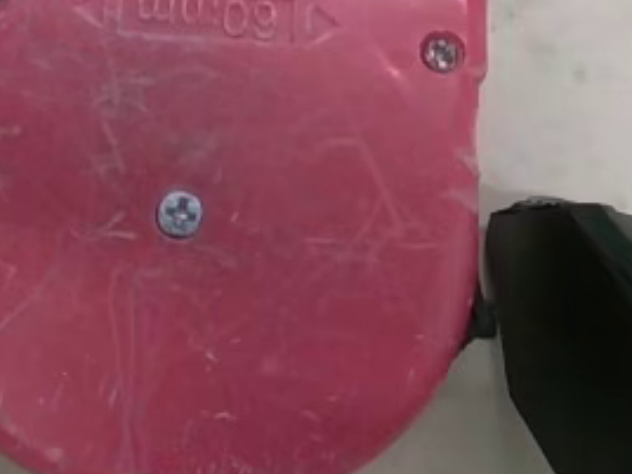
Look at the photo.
Along the viewing direction, how far away is pixel 185,277?
(A) 0.050 m (B) 0.242 m (C) 0.143 m (D) 0.085 m
Answer: (D)
Can you tell if the red tape measure at pixel 180,220 is more than 0.1 m away from the camera?
(A) Yes (B) No
Answer: (B)
Less than 0.2 m between the lens and pixel 267,347?
(A) Yes (B) No
Answer: (A)
